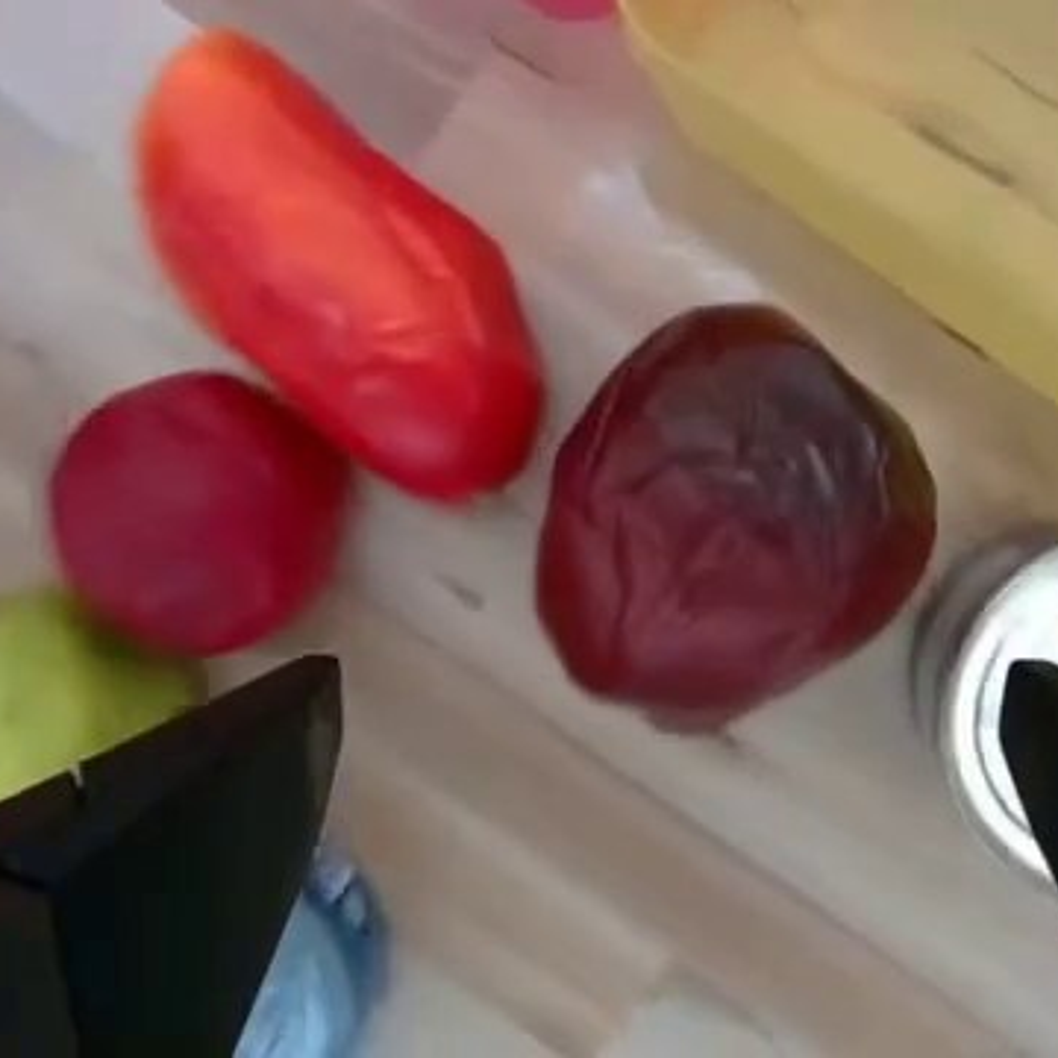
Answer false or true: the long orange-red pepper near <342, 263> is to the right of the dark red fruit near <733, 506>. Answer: false
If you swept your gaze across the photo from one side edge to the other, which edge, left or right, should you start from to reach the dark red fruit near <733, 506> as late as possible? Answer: left
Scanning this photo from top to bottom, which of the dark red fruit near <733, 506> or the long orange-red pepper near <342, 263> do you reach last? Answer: the dark red fruit
